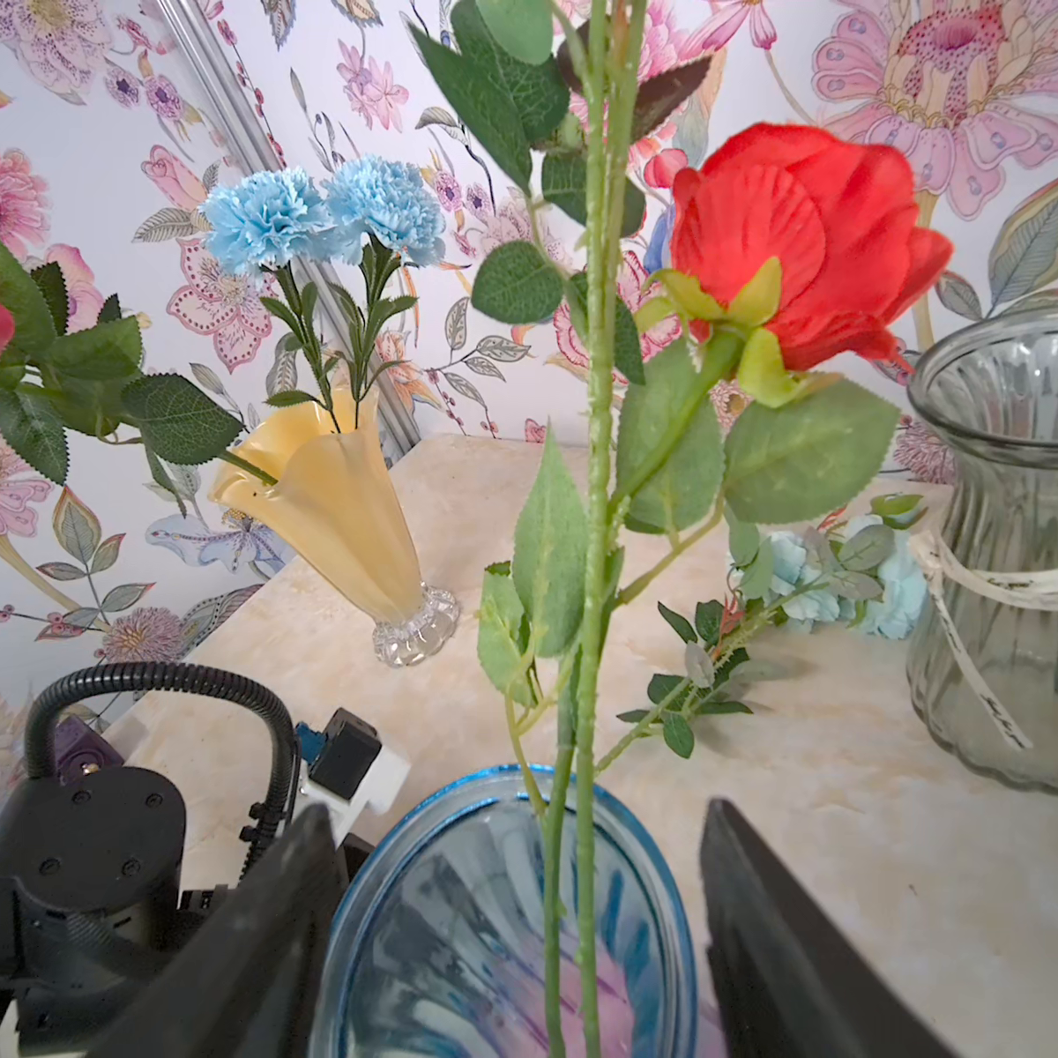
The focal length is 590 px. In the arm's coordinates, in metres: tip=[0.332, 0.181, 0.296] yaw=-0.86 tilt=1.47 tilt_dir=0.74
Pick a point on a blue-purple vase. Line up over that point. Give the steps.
Blue-purple vase: pixel (449, 915)
Spot straight below the gripper: (643, 1044)
Offset right in the picture ≈ -0.056 m
Offset up in the picture ≈ 0.038 m
Picture right, in the arm's axes = (cos(yaw), sin(yaw)) = (cos(-0.86), sin(-0.86)) = (0.652, -0.758)
Picture up, in the arm's axes = (-sin(yaw), cos(yaw)) = (0.758, 0.652)
Move = offset right * picture right + offset up * picture up = -0.056 * (0.652, -0.758) + 0.038 * (0.758, 0.652) = (-0.008, 0.067) m
New position = tip + move = (0.332, 0.181) + (-0.008, 0.067) = (0.324, 0.248) m
Distance to move = sqrt((-0.008)^2 + 0.067^2) = 0.067 m
Lined up already (within 0.02 m)? 0.067 >= 0.02, so no
